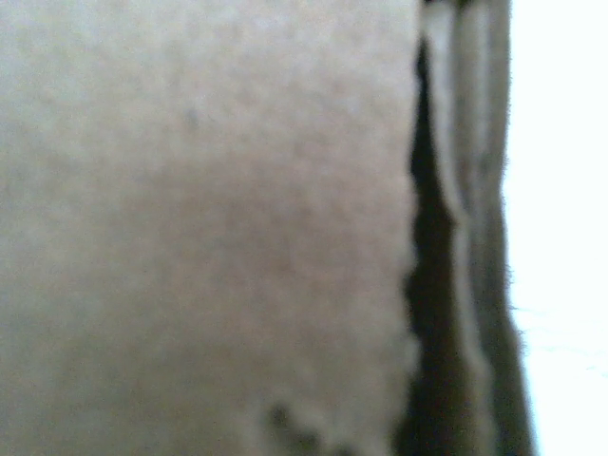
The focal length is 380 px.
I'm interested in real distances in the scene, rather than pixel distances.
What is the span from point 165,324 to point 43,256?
0.148ft

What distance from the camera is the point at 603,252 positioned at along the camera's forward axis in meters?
0.208

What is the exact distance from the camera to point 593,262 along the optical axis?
8.05 inches

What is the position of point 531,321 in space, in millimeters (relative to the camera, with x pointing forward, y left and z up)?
(185, -114, -45)

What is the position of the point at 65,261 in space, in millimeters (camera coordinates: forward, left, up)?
(117, 75, -10)

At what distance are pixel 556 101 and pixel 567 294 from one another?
5.51 inches

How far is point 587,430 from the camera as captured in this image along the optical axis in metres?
0.168

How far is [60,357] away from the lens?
0.107 metres

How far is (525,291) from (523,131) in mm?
109

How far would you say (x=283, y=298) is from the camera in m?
0.120

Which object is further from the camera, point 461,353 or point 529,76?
point 529,76

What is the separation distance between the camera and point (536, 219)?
21.1 cm

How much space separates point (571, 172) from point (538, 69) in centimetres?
8.7

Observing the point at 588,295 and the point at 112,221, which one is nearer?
the point at 112,221

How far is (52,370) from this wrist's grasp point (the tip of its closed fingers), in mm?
73

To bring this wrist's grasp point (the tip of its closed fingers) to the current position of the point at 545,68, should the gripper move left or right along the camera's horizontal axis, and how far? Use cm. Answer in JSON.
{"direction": "right", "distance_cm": 17.4}

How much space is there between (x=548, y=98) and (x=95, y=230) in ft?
0.937

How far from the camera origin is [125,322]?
11.2cm

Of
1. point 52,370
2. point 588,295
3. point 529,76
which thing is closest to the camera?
point 52,370

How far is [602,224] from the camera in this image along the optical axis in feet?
0.708

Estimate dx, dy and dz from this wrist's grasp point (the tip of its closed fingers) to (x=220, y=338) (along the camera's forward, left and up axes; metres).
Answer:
(0.020, 0.026, 0.003)

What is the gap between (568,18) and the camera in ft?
0.965

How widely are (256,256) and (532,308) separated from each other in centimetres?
14.9

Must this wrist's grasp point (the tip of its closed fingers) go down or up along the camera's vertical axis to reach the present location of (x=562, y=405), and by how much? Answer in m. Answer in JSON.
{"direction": "down", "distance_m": 0.044}

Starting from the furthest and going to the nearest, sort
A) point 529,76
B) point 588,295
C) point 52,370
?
point 529,76
point 588,295
point 52,370

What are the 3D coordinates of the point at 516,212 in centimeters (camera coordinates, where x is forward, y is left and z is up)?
(21.1, -12.1, 1.1)

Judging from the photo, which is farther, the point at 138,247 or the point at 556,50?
the point at 556,50
